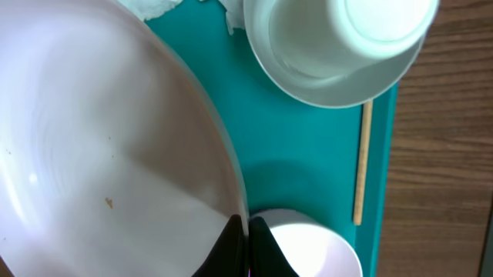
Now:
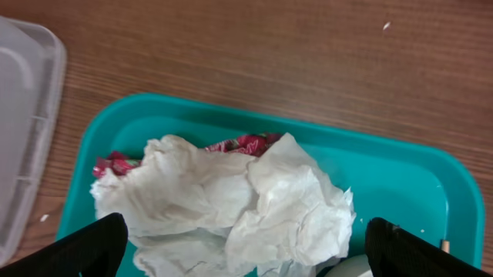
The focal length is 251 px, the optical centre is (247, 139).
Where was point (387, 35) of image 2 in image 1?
out of view
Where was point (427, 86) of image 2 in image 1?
out of view
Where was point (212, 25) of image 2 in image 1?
out of view
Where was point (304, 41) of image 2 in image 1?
out of view
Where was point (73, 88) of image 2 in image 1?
out of view
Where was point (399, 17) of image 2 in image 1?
out of view
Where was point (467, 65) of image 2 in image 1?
out of view
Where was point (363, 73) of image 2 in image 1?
out of view
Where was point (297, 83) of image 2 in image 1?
out of view
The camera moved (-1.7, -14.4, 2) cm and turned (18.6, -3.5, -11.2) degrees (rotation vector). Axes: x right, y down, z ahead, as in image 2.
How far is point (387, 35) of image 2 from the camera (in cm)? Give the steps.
In image 1: out of view, so can't triangulate
Depth ≈ 21.6 cm
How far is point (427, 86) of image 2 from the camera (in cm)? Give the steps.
In image 1: out of view, so can't triangulate
Depth ≈ 21.2 cm
